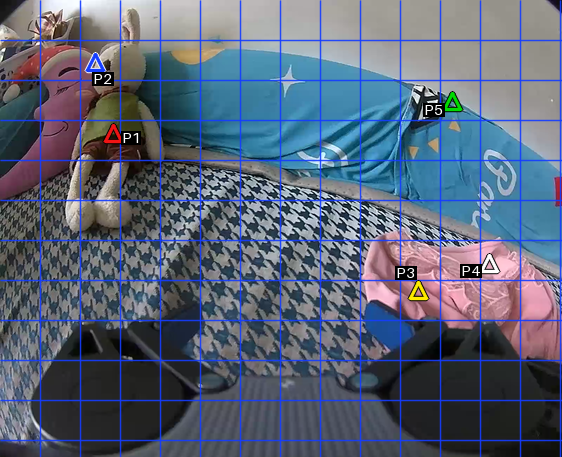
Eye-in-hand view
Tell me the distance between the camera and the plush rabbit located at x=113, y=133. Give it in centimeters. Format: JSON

{"answer_cm": 29.8}

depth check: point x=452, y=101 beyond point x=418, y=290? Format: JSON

{"answer": true}

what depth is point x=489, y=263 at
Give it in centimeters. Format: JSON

{"answer_cm": 28.8}

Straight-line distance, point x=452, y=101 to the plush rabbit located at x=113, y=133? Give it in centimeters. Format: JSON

{"answer_cm": 51.3}

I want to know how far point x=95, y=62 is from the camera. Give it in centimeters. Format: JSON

{"answer_cm": 34.3}

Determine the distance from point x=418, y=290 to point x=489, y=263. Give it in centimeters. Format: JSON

{"answer_cm": 15.2}

